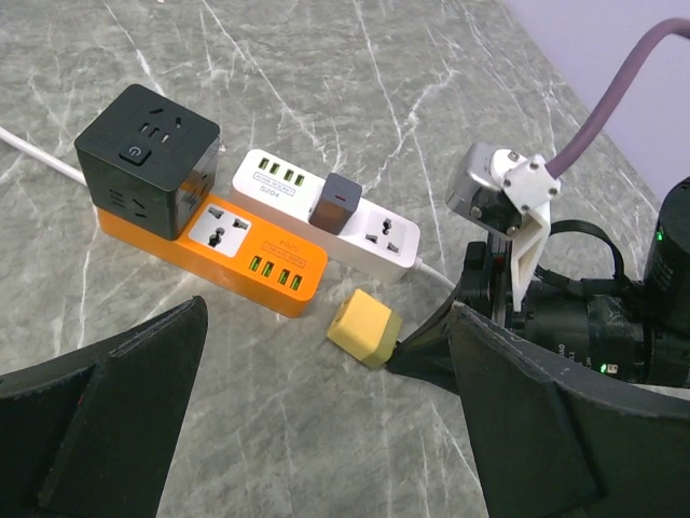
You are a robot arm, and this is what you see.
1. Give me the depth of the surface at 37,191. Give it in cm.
29.2 centimeters
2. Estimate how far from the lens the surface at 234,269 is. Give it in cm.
28.5 centimeters
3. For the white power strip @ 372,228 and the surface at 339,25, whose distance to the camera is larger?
the surface at 339,25
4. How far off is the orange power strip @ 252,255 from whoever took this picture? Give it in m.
0.295 meters
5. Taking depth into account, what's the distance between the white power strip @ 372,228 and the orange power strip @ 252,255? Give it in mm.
104 millimeters
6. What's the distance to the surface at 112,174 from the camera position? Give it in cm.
23.0 centimeters
